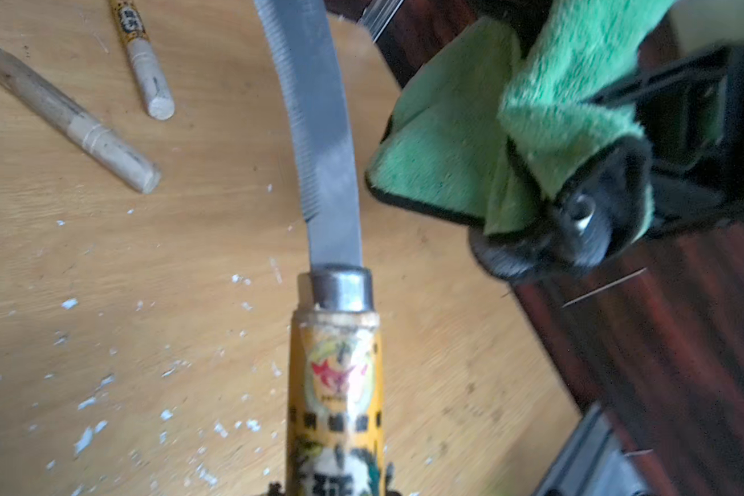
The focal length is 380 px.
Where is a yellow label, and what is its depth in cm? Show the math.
Location: (334, 494)
Opposite edges: (287, 471), (384, 471)
Span in the image = 384 - 287 = 97 px
Physical span ≈ 1.7 cm
Distance = focal length · physical span / span in the image = 380 · 1.7 / 97 = 6.7 cm
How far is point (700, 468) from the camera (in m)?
0.506
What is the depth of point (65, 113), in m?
0.283
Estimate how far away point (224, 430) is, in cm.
27.1
